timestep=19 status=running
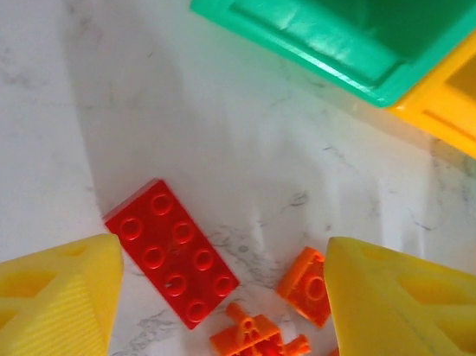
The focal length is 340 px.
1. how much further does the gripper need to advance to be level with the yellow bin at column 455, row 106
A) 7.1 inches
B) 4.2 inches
B) 4.2 inches
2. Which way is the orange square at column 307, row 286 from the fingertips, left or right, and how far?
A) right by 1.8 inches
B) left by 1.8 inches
A) right by 1.8 inches
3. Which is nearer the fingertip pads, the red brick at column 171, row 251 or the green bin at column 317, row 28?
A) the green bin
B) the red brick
B) the red brick
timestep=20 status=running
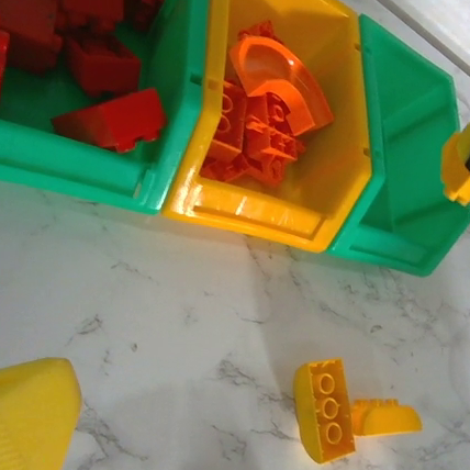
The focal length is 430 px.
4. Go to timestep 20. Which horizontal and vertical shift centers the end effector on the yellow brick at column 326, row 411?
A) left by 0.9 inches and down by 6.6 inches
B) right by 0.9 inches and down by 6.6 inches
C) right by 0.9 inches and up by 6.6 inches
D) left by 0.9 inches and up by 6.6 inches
B) right by 0.9 inches and down by 6.6 inches
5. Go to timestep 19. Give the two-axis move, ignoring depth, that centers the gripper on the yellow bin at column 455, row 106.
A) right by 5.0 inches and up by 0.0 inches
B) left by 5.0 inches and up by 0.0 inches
A) right by 5.0 inches and up by 0.0 inches
